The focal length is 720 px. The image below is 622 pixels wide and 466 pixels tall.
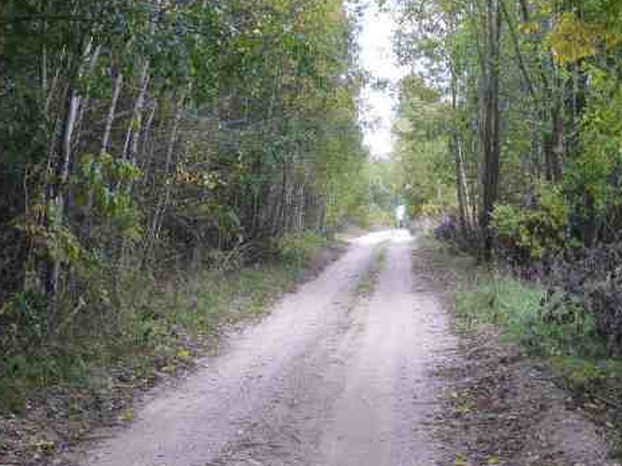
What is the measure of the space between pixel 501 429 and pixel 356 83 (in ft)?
61.7

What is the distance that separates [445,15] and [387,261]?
10.8 m

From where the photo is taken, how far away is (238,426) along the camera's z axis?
7179mm

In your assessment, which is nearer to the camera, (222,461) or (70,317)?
(222,461)

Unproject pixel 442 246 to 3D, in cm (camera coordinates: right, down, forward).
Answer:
(623, 64, 3373)

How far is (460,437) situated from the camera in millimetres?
7006

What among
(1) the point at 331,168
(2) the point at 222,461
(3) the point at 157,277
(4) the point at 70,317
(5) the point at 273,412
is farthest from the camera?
(1) the point at 331,168

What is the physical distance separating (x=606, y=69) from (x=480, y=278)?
22.3 feet

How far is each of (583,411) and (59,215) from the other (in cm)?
608

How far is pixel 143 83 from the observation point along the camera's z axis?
442 inches

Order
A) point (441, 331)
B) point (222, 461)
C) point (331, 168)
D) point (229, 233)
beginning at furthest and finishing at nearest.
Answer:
point (331, 168) → point (229, 233) → point (441, 331) → point (222, 461)

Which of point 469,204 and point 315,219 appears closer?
point 469,204

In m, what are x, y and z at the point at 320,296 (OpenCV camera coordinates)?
(0.24, 1.57, 17.76)

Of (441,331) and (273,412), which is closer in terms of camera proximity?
(273,412)

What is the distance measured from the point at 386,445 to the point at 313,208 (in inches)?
1278

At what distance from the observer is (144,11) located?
722cm

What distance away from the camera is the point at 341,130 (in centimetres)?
2570

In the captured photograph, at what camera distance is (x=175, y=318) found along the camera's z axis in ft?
39.6

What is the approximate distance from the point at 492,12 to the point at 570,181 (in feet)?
21.5

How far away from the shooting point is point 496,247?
21.2 meters

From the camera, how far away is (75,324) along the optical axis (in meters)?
9.74

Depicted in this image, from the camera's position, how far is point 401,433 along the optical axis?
7.10 meters

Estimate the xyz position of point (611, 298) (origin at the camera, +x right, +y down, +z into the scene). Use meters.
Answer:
(4.23, 0.93, 9.99)
